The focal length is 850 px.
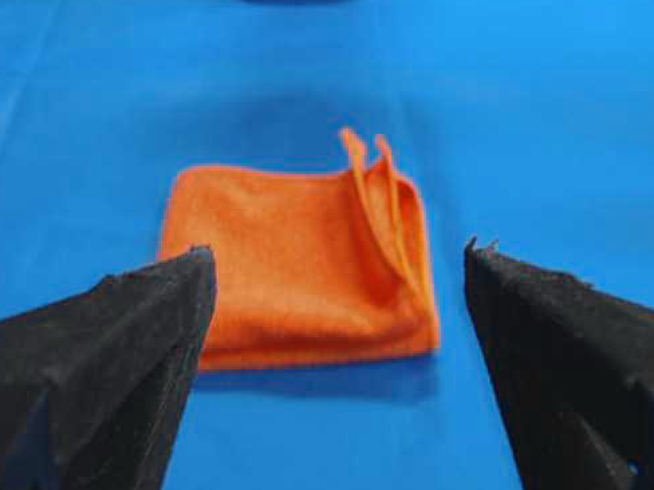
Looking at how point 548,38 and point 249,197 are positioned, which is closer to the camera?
point 249,197

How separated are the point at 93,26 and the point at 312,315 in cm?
40.0

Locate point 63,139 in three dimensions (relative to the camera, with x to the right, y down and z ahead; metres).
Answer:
(-0.176, -0.070, 0.566)

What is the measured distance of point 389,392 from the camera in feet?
1.322

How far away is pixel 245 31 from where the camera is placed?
2.239 ft

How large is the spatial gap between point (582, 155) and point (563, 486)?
1.490ft

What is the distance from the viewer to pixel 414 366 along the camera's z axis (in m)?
0.415

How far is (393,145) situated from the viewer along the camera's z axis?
0.560 m

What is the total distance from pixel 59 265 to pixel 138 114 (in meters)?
0.157

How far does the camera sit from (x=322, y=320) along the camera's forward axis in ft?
1.337

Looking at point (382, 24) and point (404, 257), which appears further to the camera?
point (382, 24)

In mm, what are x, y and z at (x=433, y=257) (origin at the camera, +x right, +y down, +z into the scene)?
(59, 7, 476)

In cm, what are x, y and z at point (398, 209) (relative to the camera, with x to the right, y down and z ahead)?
(4.0, -2.0, 47.2)

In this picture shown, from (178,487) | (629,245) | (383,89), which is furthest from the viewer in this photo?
(383,89)

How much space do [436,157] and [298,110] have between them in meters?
0.107

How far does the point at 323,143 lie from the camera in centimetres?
56.1

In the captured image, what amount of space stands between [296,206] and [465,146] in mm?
140

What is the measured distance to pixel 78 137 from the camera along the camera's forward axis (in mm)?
568

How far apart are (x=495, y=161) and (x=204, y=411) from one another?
0.258 meters

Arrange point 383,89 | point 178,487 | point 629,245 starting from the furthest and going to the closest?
1. point 383,89
2. point 629,245
3. point 178,487

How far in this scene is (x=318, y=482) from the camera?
366 mm

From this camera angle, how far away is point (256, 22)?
69.5 cm

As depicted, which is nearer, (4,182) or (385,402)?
(385,402)
